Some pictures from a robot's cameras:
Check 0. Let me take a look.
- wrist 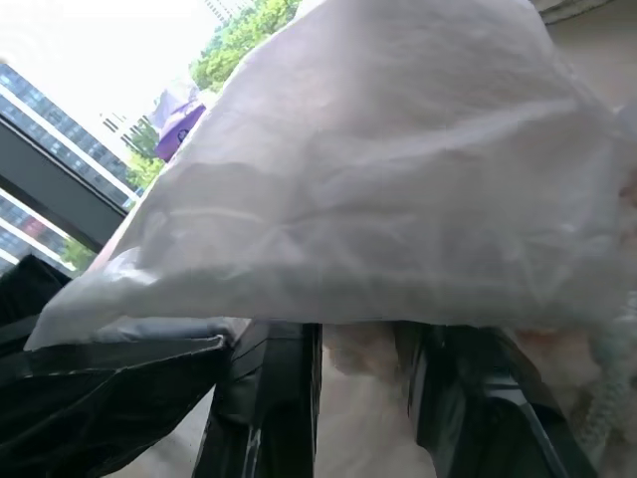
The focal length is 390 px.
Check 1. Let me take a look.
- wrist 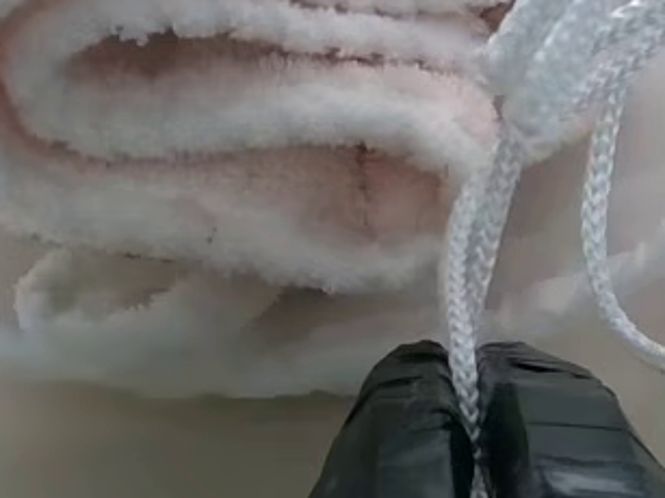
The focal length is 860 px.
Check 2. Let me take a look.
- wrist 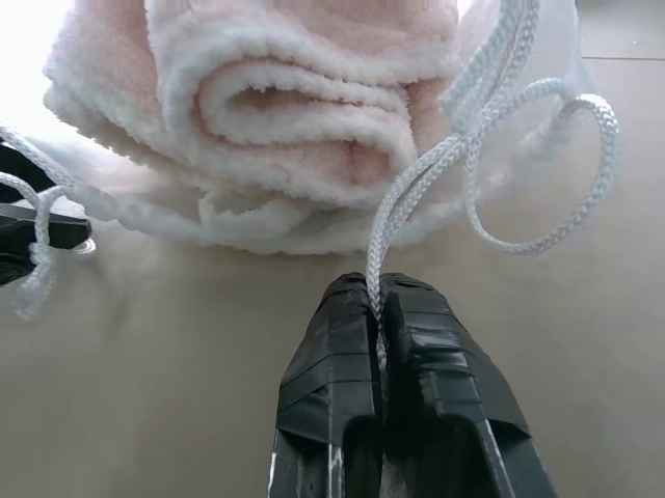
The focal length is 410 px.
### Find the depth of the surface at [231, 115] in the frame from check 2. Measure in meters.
0.097 m

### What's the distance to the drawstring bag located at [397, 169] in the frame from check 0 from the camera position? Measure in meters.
0.067 m

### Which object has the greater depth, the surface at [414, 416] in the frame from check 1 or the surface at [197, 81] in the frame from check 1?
the surface at [197, 81] in the frame from check 1

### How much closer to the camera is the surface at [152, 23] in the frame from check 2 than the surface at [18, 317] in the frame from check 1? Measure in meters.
0.023 m

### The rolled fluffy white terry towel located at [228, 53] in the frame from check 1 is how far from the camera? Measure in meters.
0.097 m

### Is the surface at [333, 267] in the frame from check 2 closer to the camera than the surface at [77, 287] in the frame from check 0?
no

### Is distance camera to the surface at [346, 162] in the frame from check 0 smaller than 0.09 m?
yes

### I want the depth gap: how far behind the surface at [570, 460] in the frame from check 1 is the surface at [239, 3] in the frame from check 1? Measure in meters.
0.029 m

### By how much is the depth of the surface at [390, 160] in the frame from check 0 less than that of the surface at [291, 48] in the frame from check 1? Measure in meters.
0.030 m

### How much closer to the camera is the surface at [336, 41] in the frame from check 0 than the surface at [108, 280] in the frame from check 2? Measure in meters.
0.056 m

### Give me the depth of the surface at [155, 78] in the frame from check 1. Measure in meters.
0.095 m

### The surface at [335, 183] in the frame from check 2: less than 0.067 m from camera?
no

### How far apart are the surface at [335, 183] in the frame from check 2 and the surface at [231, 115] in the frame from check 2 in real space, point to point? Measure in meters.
0.031 m

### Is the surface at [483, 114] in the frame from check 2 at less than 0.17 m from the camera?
yes

